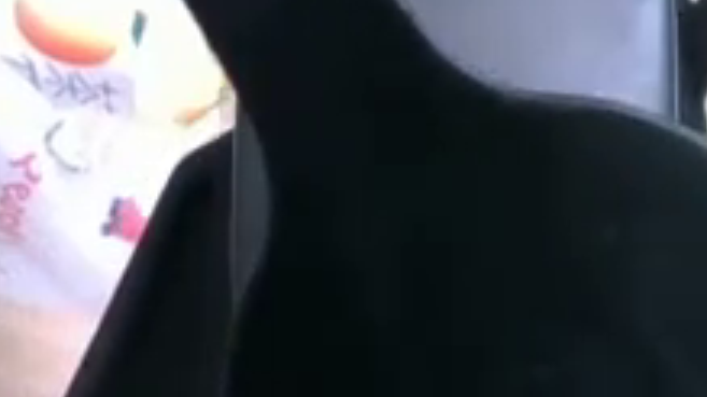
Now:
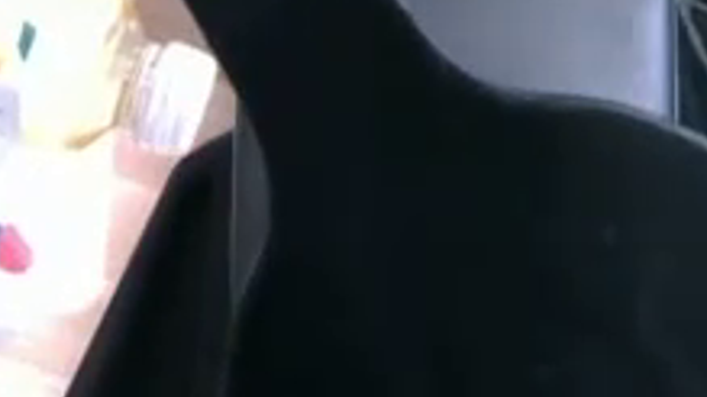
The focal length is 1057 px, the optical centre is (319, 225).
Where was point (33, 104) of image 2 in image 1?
[146, 86]
